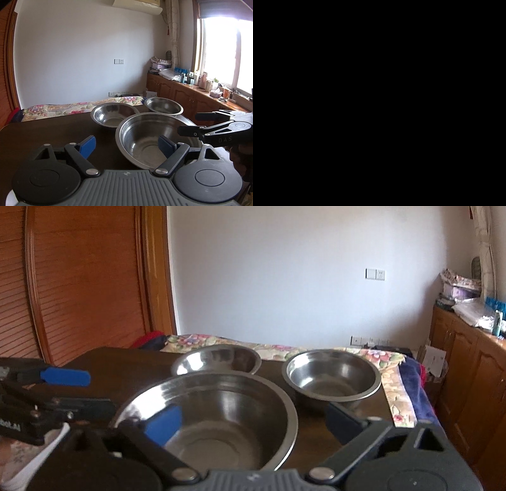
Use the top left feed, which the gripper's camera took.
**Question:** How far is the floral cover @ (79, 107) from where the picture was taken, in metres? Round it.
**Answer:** 1.2 m

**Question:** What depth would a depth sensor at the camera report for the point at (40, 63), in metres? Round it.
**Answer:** 1.4 m

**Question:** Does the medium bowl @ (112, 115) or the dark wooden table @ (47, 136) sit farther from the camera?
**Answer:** The medium bowl

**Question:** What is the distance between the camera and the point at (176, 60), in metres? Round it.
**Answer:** 1.8 m

